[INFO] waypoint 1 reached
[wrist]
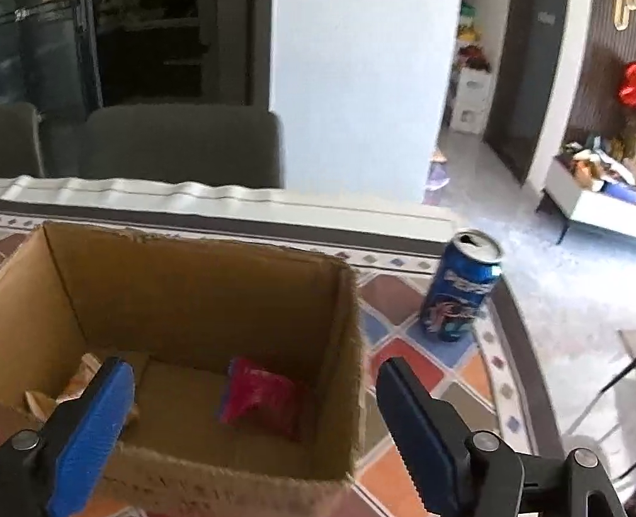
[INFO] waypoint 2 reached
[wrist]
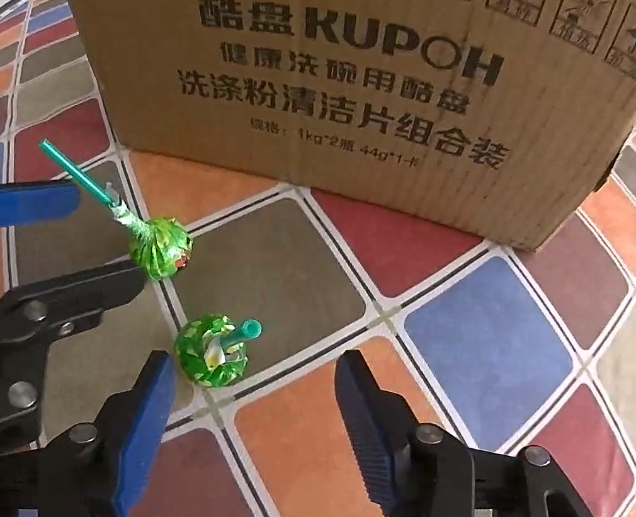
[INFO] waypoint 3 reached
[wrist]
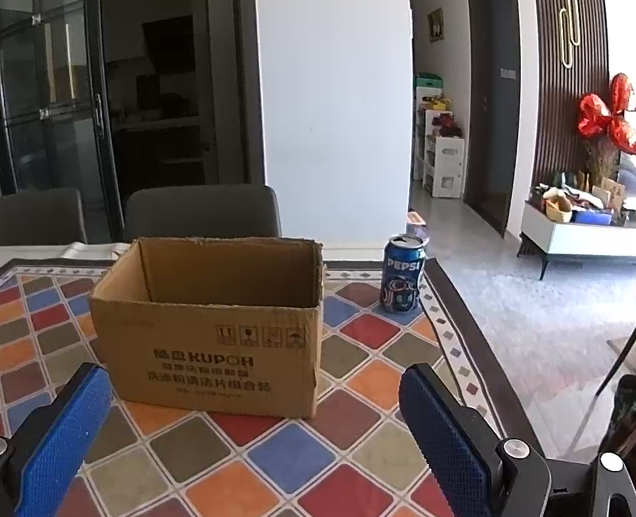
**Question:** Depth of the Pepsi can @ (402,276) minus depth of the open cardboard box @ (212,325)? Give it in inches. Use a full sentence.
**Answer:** With the open cardboard box @ (212,325) set to zero depth, the Pepsi can @ (402,276) sits at 8.7 inches.

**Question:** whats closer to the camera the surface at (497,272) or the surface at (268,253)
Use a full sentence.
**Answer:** Between the surface at (497,272) and the surface at (268,253), the one closer to the camera is the surface at (268,253).

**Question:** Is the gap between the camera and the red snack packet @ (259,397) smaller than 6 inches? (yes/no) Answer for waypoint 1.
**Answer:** No.

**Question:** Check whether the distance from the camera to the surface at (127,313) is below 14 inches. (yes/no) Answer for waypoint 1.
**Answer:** Yes.

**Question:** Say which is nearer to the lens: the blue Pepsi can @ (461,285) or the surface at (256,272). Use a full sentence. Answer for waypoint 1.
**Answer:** Between the blue Pepsi can @ (461,285) and the surface at (256,272), the lens is nearest to the surface at (256,272).

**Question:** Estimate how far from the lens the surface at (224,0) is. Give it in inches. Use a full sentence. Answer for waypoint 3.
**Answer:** From where the picture was taken, the surface at (224,0) is about 52.3 inches away.

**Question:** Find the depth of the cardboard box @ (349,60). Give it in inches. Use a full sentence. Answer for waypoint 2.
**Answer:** The distance between the lens and the cardboard box @ (349,60) is 4.6 inches.

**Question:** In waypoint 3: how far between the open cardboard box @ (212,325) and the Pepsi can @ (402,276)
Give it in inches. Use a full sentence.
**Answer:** Taking depth into account, the open cardboard box @ (212,325) and the Pepsi can @ (402,276) are 12.3 inches apart.

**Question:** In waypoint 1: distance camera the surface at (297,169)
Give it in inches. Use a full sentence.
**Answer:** By my estimate, the surface at (297,169) is 54.4 inches from the camera.

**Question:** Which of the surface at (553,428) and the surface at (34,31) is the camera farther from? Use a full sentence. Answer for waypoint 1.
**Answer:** Ranking the surface at (553,428) and the surface at (34,31) by depth, the farther comes out as the surface at (34,31).

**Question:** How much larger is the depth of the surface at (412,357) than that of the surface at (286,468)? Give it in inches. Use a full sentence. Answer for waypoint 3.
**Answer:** Subtracting the depth of the surface at (286,468) from that of the surface at (412,357) gives 6.2 inches.

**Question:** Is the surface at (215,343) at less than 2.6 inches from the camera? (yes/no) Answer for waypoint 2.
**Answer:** No.

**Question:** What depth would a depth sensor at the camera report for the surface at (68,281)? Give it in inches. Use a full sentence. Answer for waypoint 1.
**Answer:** The camera sees the surface at (68,281) at a depth of 10.4 inches.

